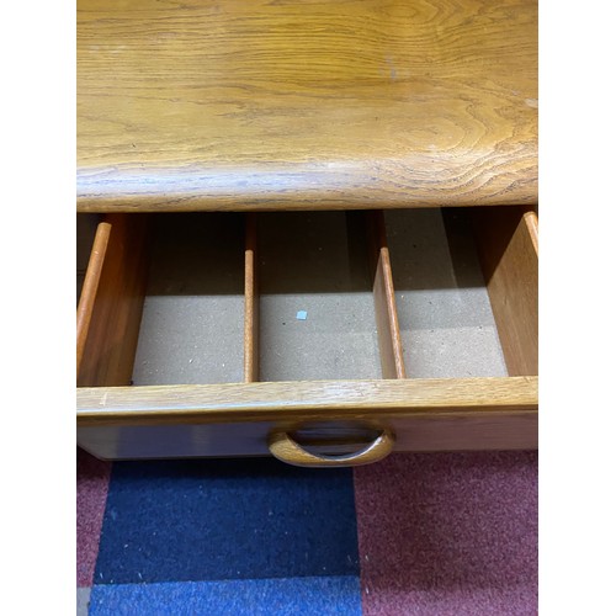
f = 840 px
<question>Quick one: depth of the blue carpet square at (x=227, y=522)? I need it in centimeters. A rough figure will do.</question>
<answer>164</answer>
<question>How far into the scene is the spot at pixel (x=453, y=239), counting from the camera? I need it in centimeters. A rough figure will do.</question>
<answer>172</answer>
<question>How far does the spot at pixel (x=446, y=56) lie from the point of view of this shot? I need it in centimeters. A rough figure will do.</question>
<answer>143</answer>
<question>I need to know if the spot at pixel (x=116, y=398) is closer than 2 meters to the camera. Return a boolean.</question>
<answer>true</answer>
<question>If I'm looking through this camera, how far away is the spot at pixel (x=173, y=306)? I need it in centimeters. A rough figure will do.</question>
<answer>164</answer>
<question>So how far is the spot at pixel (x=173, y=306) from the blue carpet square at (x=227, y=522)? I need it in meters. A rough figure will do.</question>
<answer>0.44</answer>
